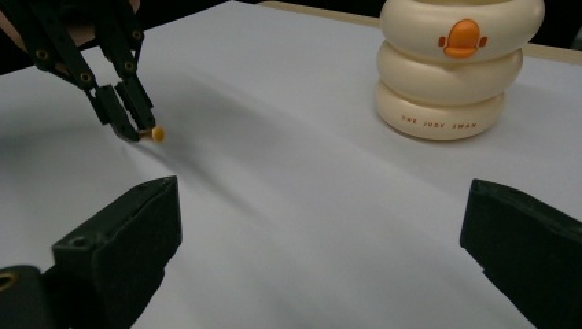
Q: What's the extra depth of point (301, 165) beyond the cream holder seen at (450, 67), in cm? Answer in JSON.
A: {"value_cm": 4.1}
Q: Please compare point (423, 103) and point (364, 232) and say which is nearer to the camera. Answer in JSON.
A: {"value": "point (364, 232)"}
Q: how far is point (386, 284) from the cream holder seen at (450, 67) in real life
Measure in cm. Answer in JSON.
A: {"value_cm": 14.5}
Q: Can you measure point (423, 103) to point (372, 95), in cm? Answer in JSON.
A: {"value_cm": 8.6}
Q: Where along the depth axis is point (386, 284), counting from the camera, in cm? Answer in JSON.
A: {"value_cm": 16.1}
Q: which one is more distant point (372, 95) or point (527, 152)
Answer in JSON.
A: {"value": "point (372, 95)"}
